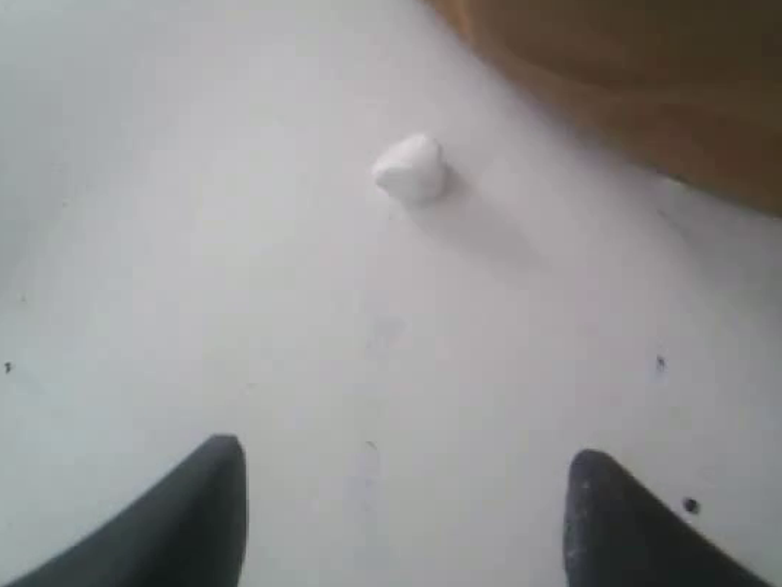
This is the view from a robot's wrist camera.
the brown paper bag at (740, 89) forward offset from the gripper tips along the tool axis (cm) = 9
the brown paper bag lateral side relative to the gripper = right
